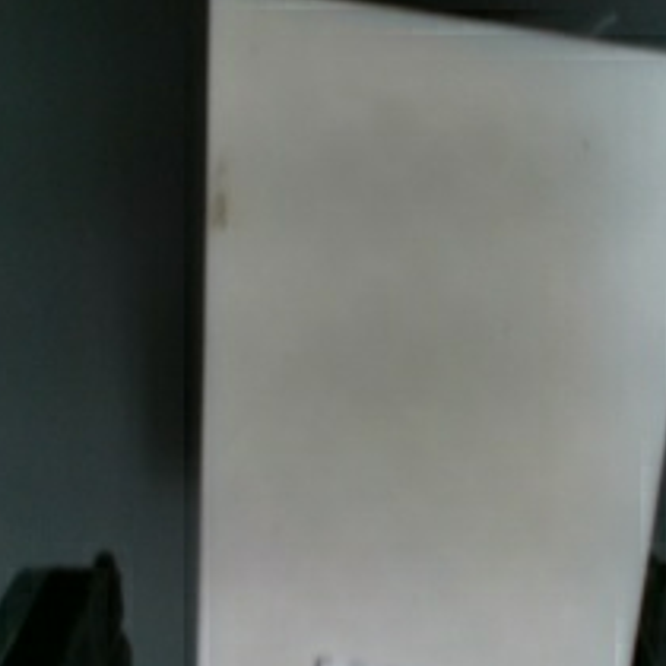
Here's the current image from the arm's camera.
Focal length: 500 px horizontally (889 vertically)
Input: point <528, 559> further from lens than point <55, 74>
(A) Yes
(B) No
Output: (B) No
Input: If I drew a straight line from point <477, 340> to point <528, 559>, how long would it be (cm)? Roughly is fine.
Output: 2 cm.
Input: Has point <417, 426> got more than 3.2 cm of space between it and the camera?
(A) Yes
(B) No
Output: (A) Yes
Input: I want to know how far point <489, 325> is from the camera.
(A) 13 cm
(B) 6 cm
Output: (B) 6 cm
